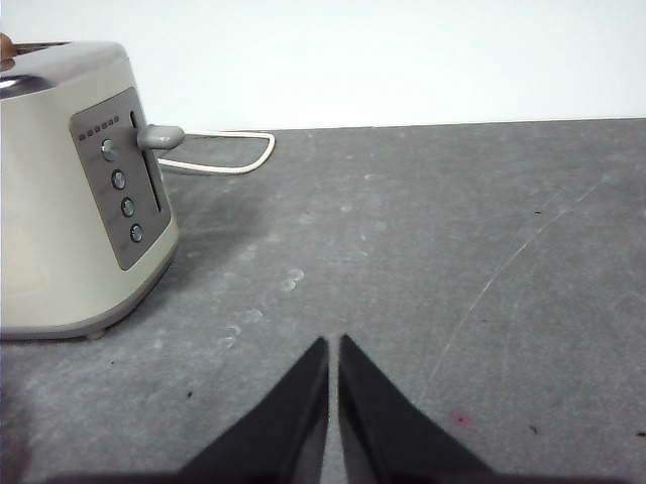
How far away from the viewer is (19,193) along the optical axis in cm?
25.9

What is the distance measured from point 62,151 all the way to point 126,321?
5.35 inches

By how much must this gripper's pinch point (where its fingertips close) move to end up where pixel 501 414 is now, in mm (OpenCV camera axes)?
(93, 67, 129)

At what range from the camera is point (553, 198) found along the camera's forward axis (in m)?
0.47

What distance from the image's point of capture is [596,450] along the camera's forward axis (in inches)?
9.06

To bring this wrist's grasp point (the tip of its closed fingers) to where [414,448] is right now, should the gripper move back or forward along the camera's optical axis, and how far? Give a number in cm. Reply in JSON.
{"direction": "back", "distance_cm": 5.2}

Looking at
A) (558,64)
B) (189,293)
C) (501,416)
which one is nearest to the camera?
(501,416)

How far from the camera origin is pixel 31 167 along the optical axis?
257 mm

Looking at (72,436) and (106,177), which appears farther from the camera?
(106,177)

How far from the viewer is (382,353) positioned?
297 mm

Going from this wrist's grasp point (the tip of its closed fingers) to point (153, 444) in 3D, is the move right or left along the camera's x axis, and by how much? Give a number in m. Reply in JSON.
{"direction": "left", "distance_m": 0.098}

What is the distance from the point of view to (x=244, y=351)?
0.31 meters

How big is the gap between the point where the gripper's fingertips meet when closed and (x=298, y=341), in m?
0.20

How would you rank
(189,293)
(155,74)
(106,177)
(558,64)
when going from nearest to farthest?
(106,177)
(189,293)
(558,64)
(155,74)

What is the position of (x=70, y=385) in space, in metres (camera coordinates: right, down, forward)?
(-0.166, 0.092, 0.291)

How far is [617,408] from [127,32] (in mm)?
743

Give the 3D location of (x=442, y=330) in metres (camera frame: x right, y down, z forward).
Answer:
(0.076, 0.061, 0.311)

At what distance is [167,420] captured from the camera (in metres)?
0.26

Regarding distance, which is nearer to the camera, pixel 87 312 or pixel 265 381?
pixel 265 381

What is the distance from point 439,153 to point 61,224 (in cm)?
44.8

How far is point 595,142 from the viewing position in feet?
1.91

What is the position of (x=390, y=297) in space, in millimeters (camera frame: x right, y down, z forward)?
(45, 44, 346)

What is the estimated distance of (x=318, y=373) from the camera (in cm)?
9.8

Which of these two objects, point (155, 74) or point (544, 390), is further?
point (155, 74)

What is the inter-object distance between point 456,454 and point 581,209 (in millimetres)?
436

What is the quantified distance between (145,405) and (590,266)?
0.34 metres

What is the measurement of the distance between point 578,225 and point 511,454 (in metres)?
0.26
